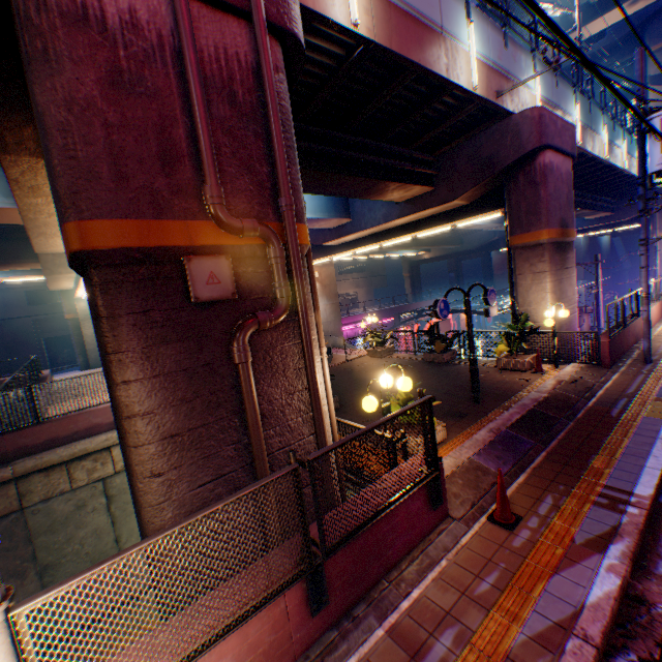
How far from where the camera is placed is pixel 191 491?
436cm

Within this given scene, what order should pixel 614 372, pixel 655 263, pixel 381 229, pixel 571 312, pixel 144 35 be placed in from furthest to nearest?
pixel 655 263, pixel 381 229, pixel 571 312, pixel 614 372, pixel 144 35

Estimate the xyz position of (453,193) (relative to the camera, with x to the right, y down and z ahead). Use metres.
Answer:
(5.20, -5.81, 14.03)

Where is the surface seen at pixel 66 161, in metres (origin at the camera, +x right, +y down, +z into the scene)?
(-2.86, -1.83, 3.58)

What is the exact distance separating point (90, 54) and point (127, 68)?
35 cm

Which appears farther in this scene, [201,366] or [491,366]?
[491,366]

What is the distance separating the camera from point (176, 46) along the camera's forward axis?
164 inches

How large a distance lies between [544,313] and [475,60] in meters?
8.54

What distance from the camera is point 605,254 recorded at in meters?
53.1

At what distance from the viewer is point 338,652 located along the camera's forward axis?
144 inches

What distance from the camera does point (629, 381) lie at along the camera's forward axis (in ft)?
33.1

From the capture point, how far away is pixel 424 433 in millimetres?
5039

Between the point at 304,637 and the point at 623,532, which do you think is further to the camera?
the point at 623,532

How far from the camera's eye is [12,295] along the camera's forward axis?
3359 centimetres

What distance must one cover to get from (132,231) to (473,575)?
20.0 feet

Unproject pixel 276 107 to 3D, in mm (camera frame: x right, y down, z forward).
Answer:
(-778, -3208, 4742)

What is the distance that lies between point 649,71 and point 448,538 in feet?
154

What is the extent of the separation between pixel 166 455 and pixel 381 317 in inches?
1368

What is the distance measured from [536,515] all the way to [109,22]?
28.7ft

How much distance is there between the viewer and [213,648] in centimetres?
305

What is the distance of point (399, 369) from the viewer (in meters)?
8.08

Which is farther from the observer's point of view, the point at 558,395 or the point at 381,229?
the point at 381,229

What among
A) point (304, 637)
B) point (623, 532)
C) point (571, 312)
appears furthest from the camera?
point (571, 312)
